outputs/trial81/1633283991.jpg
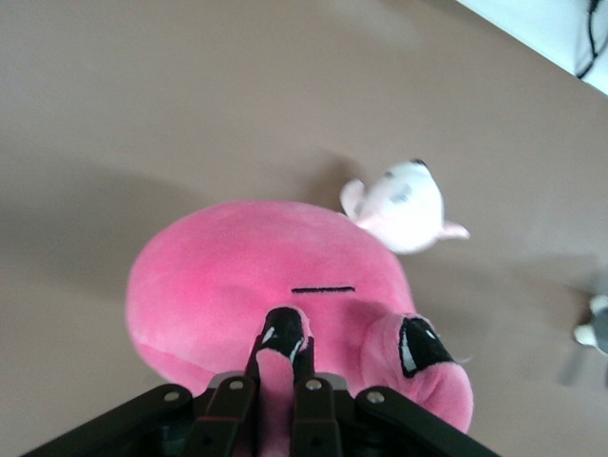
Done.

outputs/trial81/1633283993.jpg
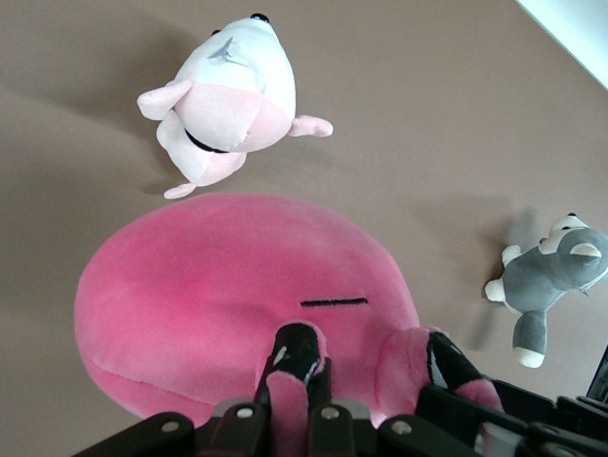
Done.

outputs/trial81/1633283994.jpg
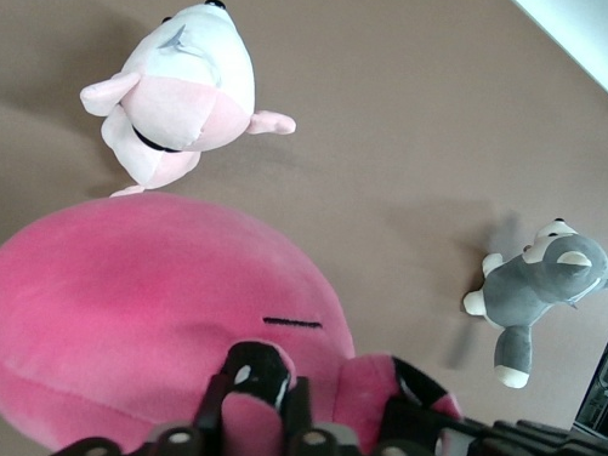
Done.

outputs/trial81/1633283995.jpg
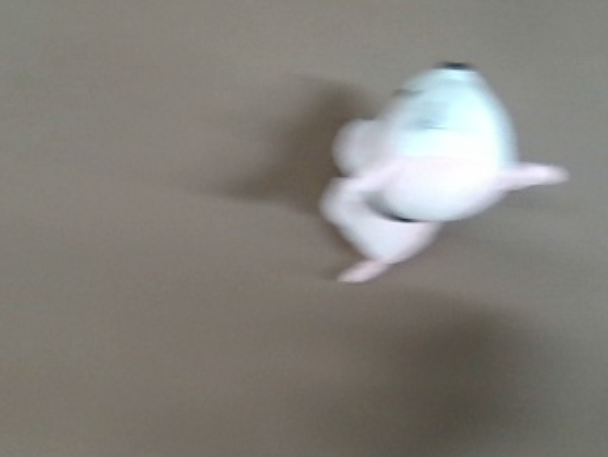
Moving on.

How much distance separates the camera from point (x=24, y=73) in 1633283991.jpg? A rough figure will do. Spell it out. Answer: forty-two centimetres
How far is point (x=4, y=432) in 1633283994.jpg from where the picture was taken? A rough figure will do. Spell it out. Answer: forty-five centimetres
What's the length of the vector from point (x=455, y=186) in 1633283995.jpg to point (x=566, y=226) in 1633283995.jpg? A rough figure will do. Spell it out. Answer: twenty-six centimetres
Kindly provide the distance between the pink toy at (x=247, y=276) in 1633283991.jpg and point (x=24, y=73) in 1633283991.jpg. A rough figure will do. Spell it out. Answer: forty-three centimetres
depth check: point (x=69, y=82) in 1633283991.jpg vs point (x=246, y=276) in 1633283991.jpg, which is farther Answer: point (x=69, y=82) in 1633283991.jpg
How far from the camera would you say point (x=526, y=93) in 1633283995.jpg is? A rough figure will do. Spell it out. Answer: sixty-eight centimetres
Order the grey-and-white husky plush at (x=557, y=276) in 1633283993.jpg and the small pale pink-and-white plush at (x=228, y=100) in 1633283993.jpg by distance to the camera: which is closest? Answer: the small pale pink-and-white plush
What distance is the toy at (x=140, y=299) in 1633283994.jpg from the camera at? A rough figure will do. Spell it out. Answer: eighteen centimetres
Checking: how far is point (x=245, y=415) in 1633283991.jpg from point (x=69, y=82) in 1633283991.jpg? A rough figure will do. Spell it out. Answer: forty-eight centimetres
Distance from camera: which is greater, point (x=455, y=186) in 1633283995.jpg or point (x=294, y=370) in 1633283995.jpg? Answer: point (x=294, y=370) in 1633283995.jpg
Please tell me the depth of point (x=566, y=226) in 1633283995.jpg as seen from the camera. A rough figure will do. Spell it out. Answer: seventy centimetres
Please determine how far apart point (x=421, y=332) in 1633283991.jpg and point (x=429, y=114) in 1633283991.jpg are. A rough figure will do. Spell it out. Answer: fifty-one centimetres
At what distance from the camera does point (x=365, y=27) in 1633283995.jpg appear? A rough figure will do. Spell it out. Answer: sixty-three centimetres
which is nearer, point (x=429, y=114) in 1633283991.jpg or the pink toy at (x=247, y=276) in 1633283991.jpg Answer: the pink toy at (x=247, y=276) in 1633283991.jpg
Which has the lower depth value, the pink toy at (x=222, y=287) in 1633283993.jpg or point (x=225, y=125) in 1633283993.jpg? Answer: the pink toy at (x=222, y=287) in 1633283993.jpg
